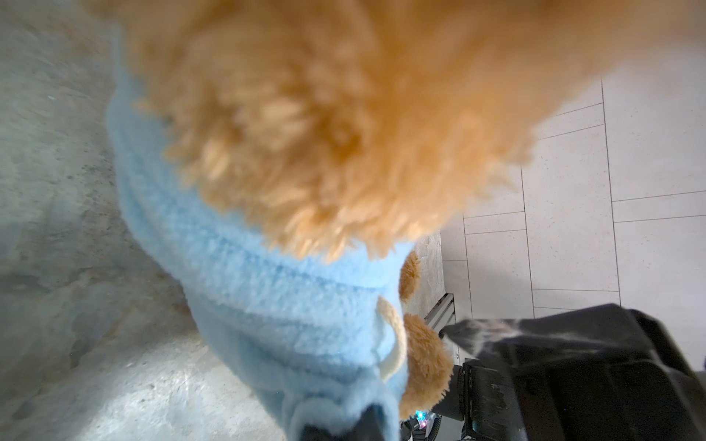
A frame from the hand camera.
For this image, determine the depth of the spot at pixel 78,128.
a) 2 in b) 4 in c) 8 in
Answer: b
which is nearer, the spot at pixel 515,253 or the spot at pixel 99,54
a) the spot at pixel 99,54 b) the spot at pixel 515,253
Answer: a
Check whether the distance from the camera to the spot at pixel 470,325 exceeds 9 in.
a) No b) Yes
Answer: a
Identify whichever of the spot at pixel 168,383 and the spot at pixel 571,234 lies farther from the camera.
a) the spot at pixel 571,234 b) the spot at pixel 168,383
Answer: a
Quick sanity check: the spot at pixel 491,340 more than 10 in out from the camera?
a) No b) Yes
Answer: a
